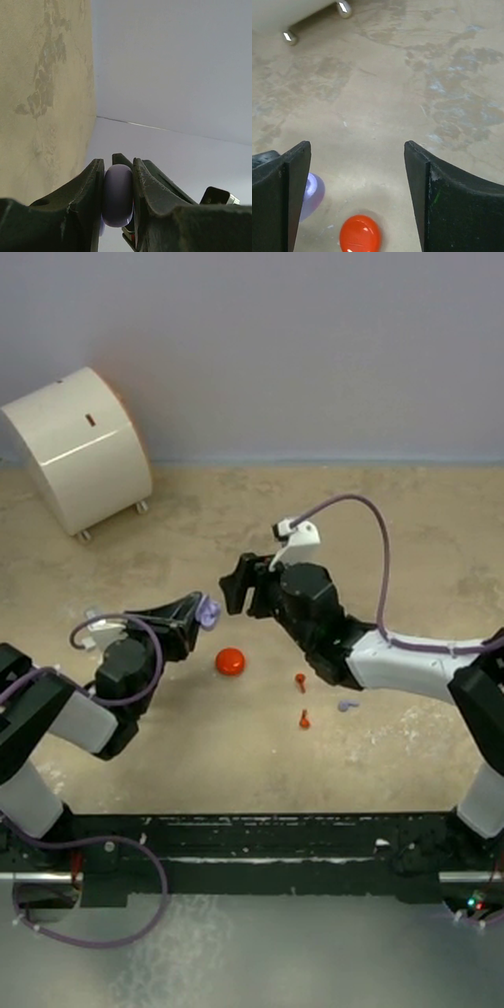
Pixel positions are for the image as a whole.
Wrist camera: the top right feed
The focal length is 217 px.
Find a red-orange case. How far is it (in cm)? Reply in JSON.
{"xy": [360, 234], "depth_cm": 24.0}
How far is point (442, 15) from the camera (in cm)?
33.1
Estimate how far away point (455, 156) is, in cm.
25.1
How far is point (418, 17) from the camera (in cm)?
34.6
